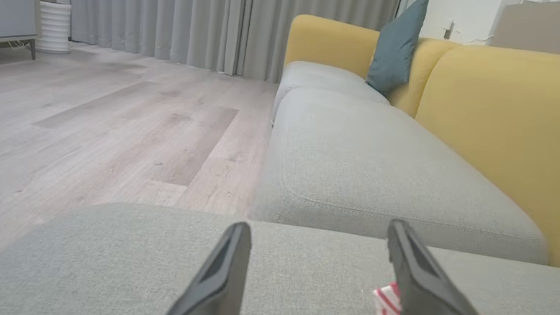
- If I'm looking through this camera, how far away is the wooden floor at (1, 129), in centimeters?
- 145.9 centimeters
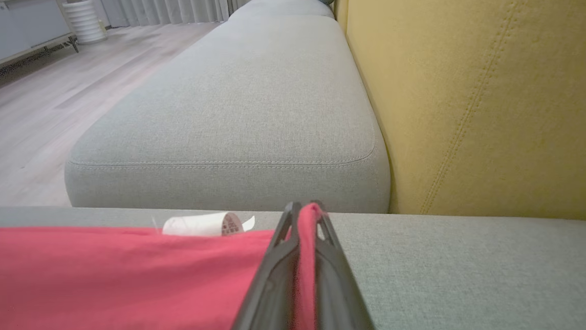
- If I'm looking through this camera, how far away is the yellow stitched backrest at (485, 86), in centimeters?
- 24.3 centimeters
